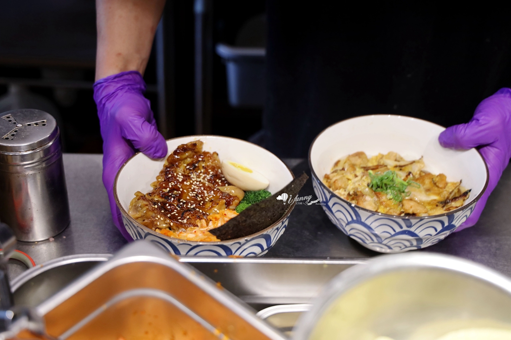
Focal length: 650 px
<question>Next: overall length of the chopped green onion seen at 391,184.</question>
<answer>About 2.0 inches</answer>
